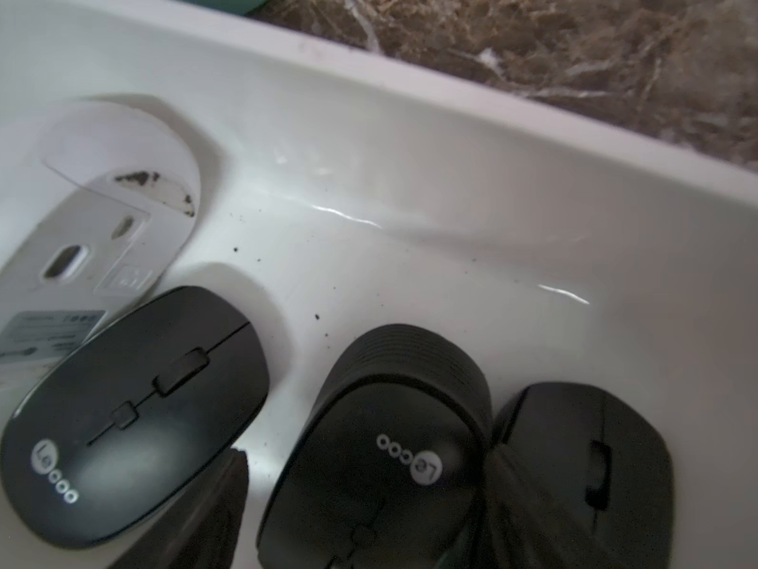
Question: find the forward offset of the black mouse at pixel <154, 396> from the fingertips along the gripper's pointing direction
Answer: Depth-wise, along the approach, the black mouse at pixel <154, 396> lies in front of the fingers by 1.3 cm.

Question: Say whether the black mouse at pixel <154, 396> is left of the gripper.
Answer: yep

